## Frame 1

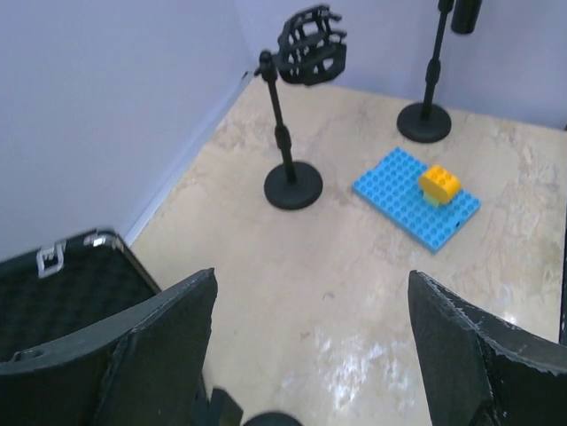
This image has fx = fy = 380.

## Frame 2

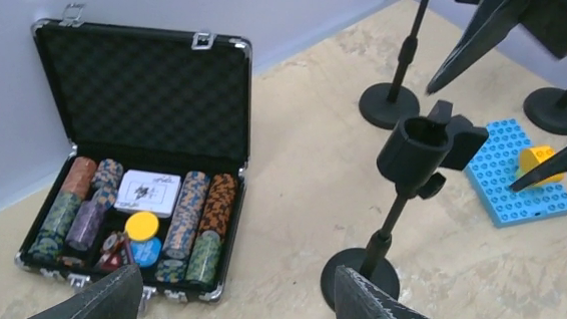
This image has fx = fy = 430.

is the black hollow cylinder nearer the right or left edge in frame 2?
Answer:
right
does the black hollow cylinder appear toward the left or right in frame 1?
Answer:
right
